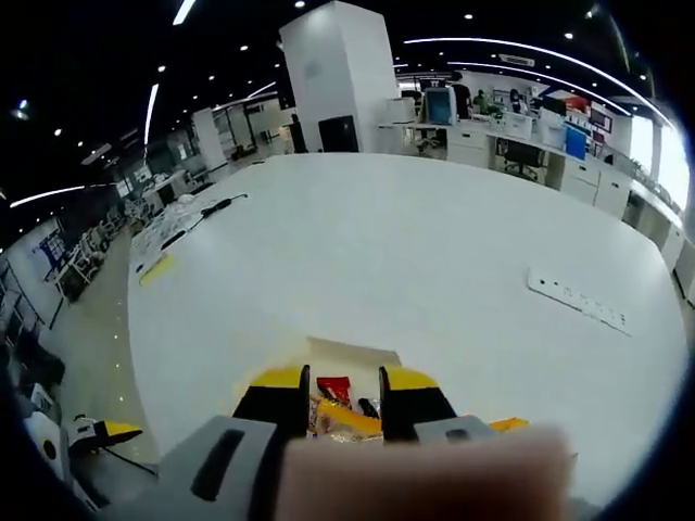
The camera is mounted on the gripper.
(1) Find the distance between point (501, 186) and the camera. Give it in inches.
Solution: about 23.2 in
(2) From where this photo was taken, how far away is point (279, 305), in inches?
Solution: about 14.3 in
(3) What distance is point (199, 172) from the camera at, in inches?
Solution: about 197.3 in
